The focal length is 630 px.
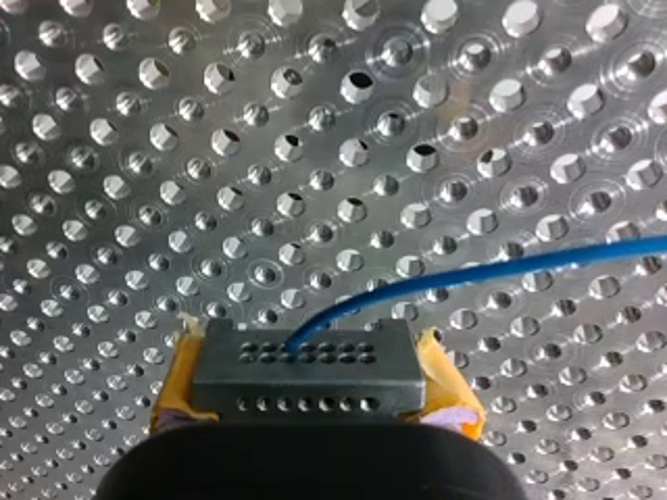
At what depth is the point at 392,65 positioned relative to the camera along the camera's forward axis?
0.567ft

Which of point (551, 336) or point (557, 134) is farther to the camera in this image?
point (551, 336)

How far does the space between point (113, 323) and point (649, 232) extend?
0.193m

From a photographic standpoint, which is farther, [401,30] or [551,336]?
[551,336]

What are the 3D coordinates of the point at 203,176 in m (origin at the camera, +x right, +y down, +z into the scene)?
(-0.042, -0.024, 0.202)

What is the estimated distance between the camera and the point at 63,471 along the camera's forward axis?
1.047 ft

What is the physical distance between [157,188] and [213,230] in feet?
0.076

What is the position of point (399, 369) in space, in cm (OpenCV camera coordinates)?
(1.2, 2.2, 11.4)

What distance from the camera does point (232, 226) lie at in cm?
21.1

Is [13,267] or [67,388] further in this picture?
[67,388]

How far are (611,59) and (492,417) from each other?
0.457 ft

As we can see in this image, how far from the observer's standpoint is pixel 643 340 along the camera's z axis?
214mm

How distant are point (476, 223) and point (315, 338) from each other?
9.3cm

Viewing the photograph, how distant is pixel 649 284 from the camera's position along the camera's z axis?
0.659 feet

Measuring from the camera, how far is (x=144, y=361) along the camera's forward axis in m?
0.259

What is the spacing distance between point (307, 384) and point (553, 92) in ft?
0.357

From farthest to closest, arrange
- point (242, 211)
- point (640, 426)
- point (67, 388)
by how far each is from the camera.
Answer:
point (67, 388), point (640, 426), point (242, 211)

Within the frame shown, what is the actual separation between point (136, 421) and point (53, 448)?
2.36 inches

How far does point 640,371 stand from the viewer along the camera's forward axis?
22.1cm

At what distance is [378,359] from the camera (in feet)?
0.383

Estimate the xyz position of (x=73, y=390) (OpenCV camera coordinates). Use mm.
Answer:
(-118, 64, 278)

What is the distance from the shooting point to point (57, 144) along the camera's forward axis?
0.666ft

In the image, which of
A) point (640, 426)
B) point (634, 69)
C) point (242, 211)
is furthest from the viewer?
point (640, 426)
